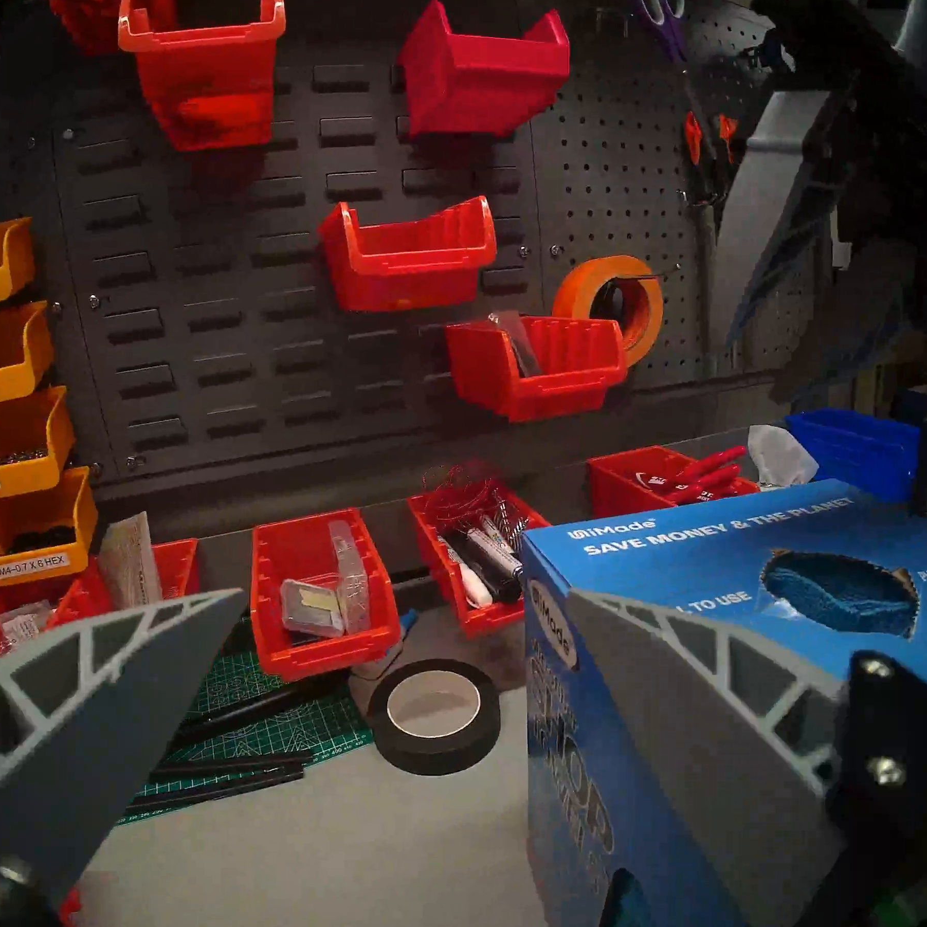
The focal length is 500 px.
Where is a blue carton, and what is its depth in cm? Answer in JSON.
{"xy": [886, 581], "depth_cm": 15.2}
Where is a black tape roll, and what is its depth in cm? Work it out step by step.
Pixel: (434, 712)
Endpoints: (367, 717), (500, 717)
Size in the image = 500 − 367 = 133 px
Actual size ≈ 10.9 cm
Distance = focal length × actual size / size in the image = 500 × 10.9 / 133 = 41.0 cm
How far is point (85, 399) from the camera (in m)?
0.438
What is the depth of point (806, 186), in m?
0.124
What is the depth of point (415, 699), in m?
0.427
